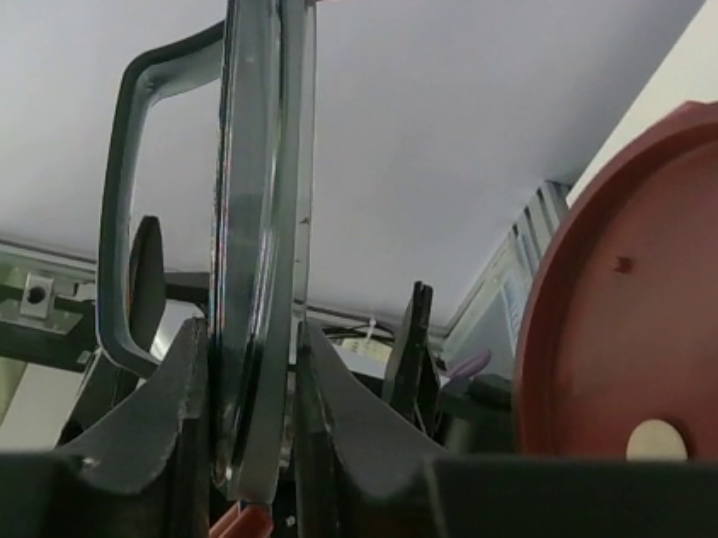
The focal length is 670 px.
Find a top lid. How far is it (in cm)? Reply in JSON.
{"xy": [664, 315], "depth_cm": 19.7}
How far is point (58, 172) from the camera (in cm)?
81.1
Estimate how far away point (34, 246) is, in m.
0.900
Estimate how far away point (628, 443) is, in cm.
19.4
